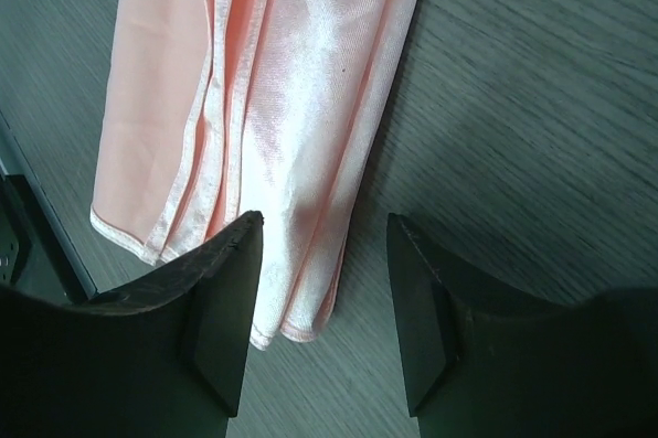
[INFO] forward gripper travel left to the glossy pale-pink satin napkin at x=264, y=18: 7 cm
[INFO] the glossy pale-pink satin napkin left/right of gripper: left
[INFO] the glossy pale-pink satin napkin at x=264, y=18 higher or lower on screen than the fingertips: higher
